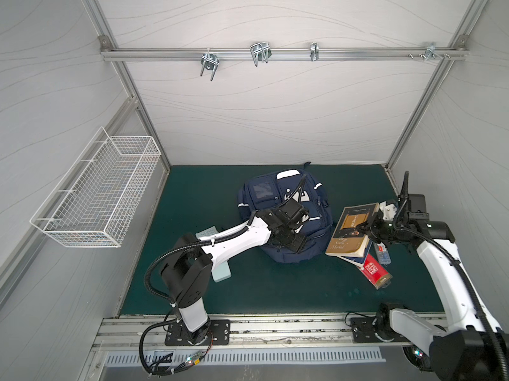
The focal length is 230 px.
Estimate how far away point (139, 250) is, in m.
0.989
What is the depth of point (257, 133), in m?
1.112
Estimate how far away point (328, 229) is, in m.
0.915
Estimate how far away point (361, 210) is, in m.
0.836
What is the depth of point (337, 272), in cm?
90.7
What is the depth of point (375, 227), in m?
0.689
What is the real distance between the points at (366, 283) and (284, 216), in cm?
46.2
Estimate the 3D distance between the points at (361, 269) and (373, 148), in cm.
62.4
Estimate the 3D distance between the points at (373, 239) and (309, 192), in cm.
40.4
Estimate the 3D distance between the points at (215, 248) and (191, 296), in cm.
9.9
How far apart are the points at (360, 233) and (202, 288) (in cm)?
52.1
